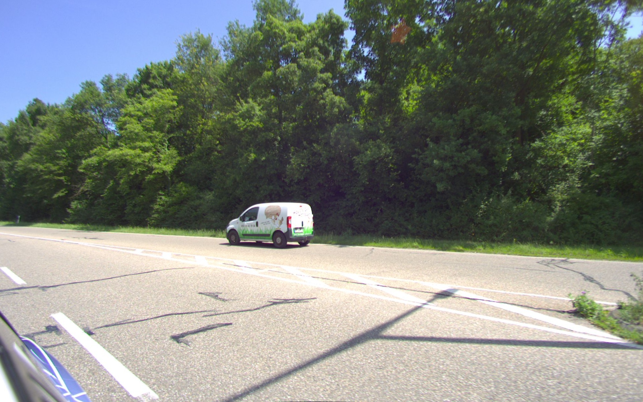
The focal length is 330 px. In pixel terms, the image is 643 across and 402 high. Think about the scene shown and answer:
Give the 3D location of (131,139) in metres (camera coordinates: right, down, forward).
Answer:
(-18.24, -5.77, 32.87)

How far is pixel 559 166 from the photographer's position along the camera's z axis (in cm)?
1587

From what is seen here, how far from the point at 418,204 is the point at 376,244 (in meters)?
5.11

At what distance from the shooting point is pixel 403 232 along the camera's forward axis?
16.4 m

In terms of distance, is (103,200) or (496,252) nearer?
(496,252)

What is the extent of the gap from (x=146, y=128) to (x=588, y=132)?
29.7 m

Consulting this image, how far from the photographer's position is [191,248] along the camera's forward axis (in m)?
13.2

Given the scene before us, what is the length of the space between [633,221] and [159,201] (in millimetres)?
30250

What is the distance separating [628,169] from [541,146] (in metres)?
3.28

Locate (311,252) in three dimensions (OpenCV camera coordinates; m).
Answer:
(-0.16, 1.72, 11.16)

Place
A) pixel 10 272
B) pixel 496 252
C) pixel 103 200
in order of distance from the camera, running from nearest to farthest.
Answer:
pixel 10 272
pixel 496 252
pixel 103 200

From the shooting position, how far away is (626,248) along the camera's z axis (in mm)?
11131

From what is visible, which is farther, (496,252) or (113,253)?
(113,253)

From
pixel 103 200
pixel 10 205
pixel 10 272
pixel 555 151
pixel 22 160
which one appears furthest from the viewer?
pixel 10 205

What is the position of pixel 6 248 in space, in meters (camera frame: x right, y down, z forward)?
(-12.97, 1.95, 13.97)

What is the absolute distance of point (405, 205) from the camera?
19.4 meters

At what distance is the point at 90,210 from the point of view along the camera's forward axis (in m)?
36.5

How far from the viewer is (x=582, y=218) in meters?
13.5

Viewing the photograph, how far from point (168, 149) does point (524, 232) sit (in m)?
32.9

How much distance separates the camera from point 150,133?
29.6 m

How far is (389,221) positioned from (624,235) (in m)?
8.89

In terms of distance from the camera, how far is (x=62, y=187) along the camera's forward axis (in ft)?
126

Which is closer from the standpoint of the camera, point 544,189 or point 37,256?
point 37,256
